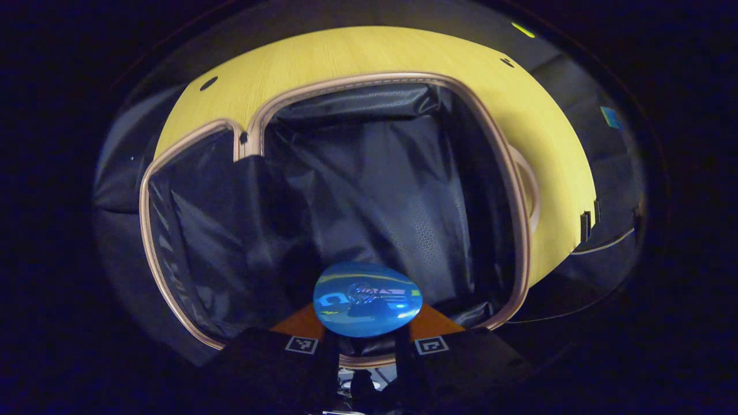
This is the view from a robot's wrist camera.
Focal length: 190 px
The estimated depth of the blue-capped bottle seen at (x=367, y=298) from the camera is 86 millimeters.
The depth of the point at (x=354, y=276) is 95 millimeters.
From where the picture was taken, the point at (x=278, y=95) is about 128 millimeters away.
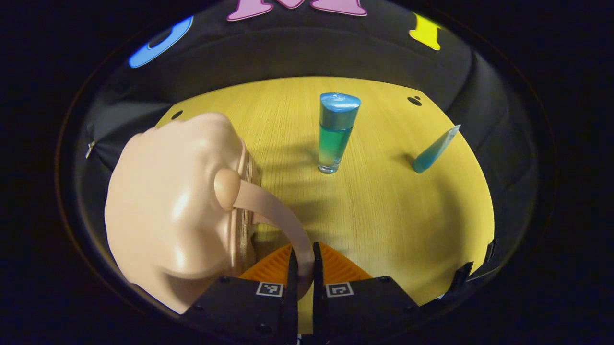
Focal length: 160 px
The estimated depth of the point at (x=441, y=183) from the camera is 223 millimeters.
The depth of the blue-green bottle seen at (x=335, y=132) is 148 millimeters.
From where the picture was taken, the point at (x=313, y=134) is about 279 millimeters away.
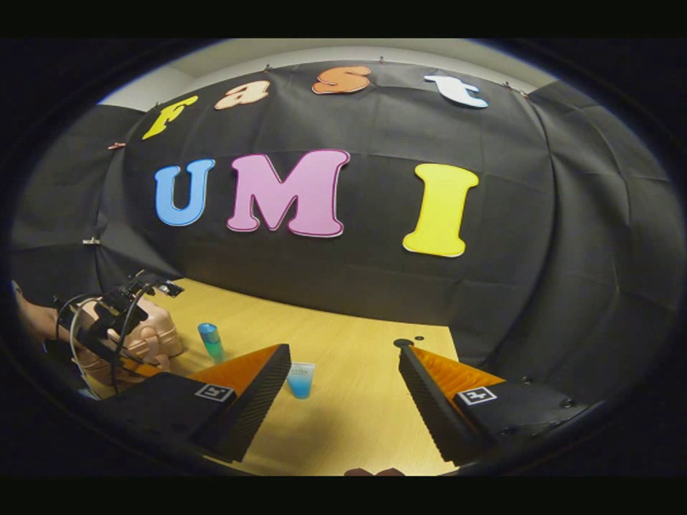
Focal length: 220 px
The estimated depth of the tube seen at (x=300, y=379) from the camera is 294 millimeters.
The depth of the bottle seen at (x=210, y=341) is 314 millimeters.
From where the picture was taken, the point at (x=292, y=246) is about 632 millimeters away.
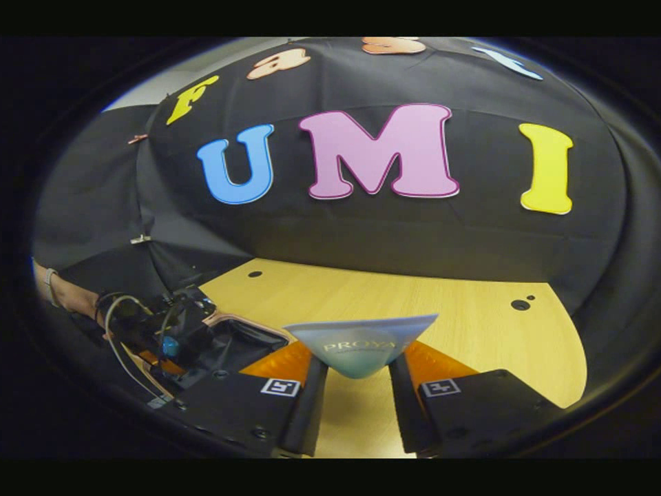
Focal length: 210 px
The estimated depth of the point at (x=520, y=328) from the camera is 285 millimeters.
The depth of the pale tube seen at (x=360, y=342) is 93 millimeters.
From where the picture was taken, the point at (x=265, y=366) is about 91 millimeters away.
